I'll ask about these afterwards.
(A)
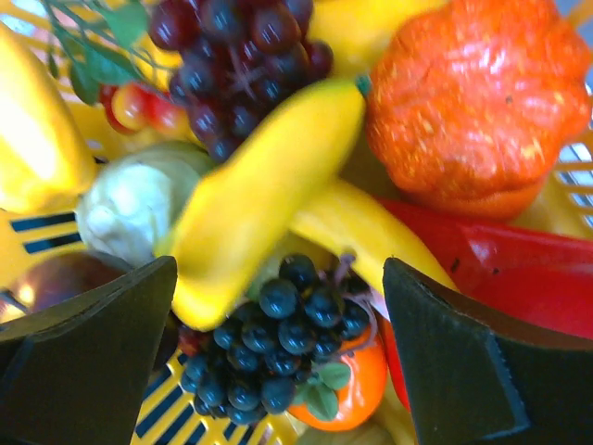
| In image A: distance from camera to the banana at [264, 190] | 13.9 centimeters |
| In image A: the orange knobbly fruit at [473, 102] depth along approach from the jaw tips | 2.6 centimeters |
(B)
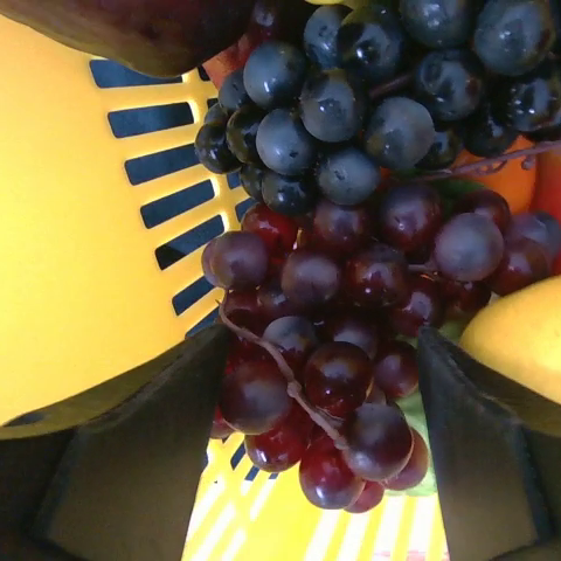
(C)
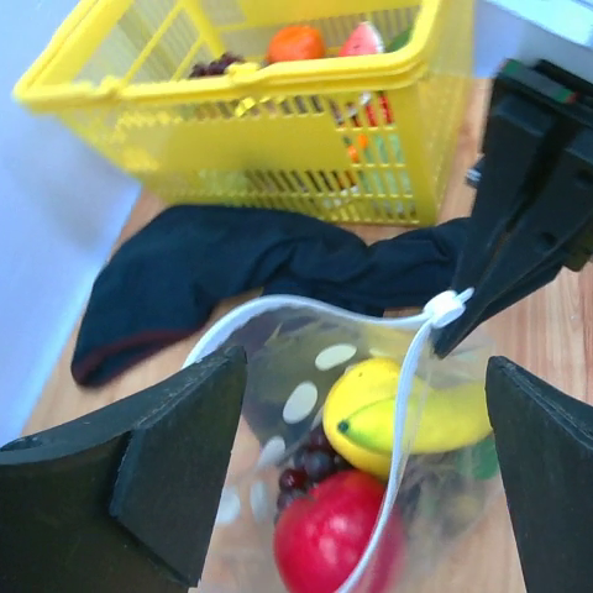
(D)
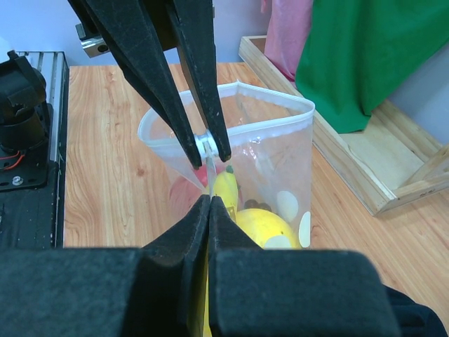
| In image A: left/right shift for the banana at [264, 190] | left 0.5 centimeters |
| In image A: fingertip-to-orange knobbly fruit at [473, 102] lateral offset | right 6.7 centimeters |
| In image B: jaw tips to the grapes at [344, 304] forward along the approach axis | 0.6 centimeters |
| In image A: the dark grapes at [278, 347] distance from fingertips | 5.2 centimeters |
